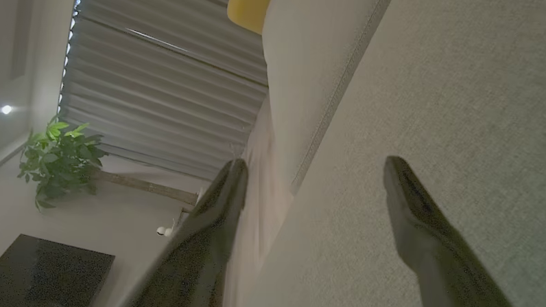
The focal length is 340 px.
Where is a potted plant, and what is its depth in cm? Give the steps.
Location: (61, 164)
Endpoints: (50, 208), (69, 130)
Size in the image = sqrt((69 - 50)**2 + (208 - 130)**2) = 80 px
Actual size ~ 71.1 cm
Distance = focal length * actual size / size in the image = 340 * 71.1 / 80 = 302.2 cm
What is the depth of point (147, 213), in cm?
333.5
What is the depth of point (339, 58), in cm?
58.0
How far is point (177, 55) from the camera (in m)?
3.60
